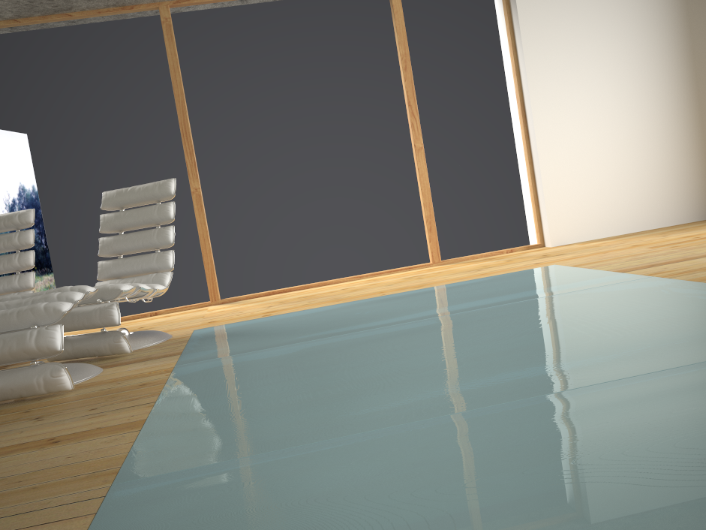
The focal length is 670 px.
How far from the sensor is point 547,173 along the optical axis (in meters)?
5.64

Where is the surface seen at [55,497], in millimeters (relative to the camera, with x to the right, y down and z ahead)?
(-732, 572, 1635)

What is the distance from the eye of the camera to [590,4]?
18.4 ft

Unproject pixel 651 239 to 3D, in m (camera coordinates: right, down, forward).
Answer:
(2.27, -0.20, 5.10)

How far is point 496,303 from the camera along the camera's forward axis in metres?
3.37

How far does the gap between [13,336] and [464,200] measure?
3.86 meters

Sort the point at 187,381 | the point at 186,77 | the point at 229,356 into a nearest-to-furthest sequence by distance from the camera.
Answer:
the point at 187,381 → the point at 229,356 → the point at 186,77

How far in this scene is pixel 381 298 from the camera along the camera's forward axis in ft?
13.9

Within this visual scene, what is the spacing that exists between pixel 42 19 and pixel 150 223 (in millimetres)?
2159

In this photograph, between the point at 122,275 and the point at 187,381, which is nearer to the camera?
the point at 187,381

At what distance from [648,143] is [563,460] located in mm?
5080

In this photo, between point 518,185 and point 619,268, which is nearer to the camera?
point 619,268

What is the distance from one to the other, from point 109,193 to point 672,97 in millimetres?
4698

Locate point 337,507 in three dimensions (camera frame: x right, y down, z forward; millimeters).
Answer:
(-32, 482, 1331)

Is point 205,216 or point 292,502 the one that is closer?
point 292,502

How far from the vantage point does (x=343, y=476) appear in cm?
148

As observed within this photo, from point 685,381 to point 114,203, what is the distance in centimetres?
359

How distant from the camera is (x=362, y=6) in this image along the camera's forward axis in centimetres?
547

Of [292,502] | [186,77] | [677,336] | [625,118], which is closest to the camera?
[292,502]

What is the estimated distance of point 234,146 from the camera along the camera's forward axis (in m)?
5.37

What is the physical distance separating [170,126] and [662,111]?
13.7 feet

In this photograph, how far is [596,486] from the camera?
49.2 inches

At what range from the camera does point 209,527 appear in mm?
1333
